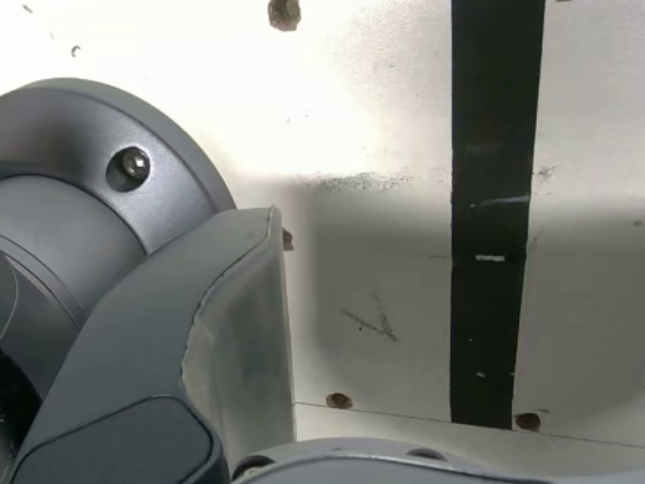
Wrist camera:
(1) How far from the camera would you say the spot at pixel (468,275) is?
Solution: 171 millimetres
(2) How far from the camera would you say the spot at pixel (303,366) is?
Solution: 206 millimetres
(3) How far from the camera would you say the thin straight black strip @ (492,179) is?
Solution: 155 millimetres
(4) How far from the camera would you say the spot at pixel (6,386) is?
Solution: 118 millimetres
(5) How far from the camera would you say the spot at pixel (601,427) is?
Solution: 188 millimetres
